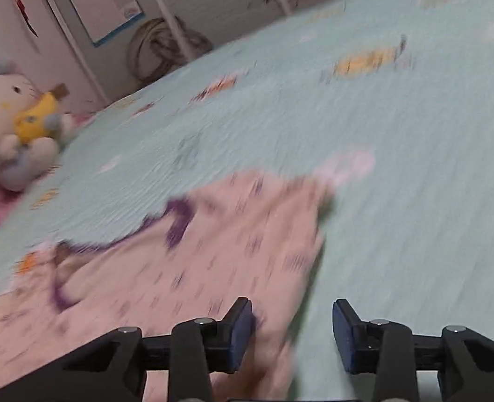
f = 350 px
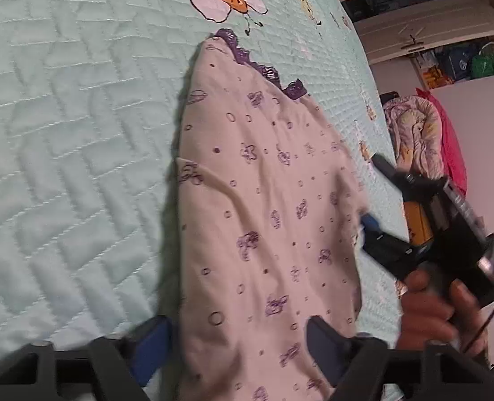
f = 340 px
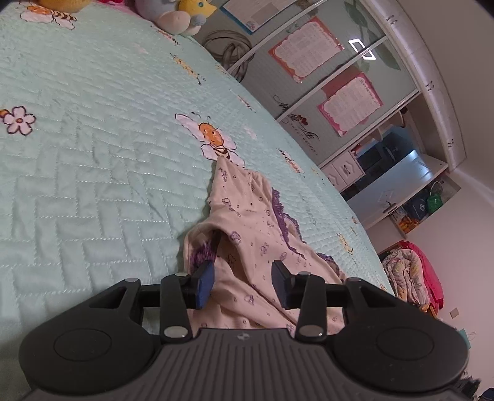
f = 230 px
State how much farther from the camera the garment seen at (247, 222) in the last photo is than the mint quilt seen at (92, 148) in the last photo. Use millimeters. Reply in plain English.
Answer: It's 79 millimeters farther away.
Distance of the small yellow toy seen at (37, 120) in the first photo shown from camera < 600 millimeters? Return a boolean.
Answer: False
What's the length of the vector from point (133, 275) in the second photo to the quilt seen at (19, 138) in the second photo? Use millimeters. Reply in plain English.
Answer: Best guess: 73 millimeters.
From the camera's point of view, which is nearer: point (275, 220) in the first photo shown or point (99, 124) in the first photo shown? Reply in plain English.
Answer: Point (275, 220) in the first photo shown is in front.
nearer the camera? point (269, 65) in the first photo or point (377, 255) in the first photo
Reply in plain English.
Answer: Point (377, 255) in the first photo is the nearer one.
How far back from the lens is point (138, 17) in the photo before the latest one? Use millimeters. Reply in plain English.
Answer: The depth is 178 millimeters.
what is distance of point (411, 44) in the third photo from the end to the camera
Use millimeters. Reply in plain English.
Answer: Close to 439 millimeters.
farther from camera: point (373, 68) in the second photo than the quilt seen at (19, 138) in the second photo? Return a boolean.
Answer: True
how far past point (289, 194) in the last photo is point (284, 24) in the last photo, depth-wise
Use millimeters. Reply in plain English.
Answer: Roughly 1083 millimeters.
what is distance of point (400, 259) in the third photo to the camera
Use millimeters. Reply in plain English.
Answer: About 1595 millimeters from the camera.
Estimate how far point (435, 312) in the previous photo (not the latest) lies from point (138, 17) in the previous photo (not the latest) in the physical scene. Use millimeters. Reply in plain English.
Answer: That's roughly 339 millimeters.
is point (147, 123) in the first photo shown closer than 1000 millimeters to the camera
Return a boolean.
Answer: True
